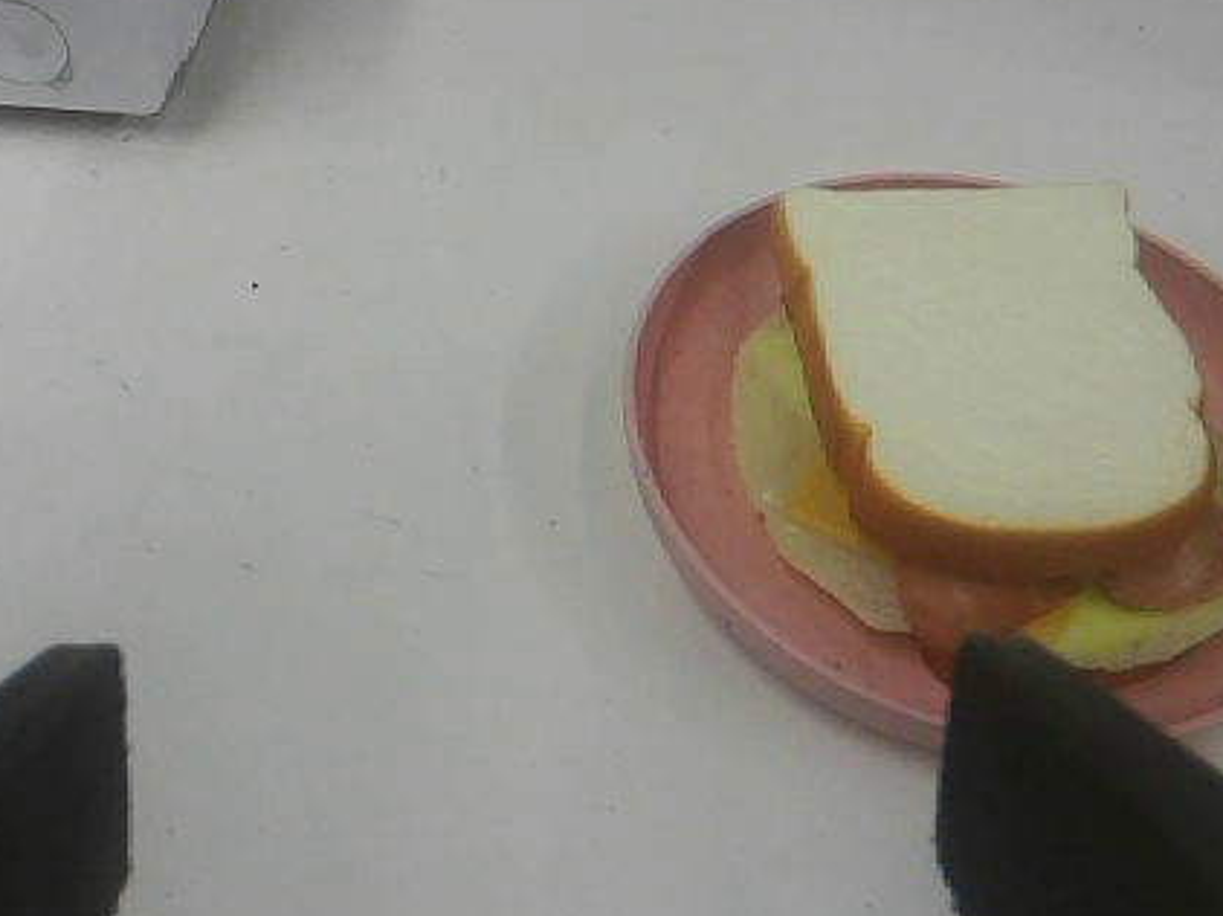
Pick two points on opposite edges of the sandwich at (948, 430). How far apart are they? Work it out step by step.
True size: about 12.9 cm
Opposite edges: (734, 433), (1210, 427)
Size in pixels = sqrt((1210 - 734)^2 + (433 - 427)^2) = 476 px
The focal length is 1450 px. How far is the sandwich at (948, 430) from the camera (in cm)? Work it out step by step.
Distance = focal length * true size / size in pixels = 1450 * 12.9 / 476 = 39.3 cm
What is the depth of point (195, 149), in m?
0.538
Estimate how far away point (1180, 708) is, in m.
0.377
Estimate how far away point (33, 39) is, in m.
0.499
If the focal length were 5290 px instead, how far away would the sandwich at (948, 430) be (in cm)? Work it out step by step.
Distance = focal length * true size / size in pixels = 5290 * 12.9 / 476 = 143.4 cm
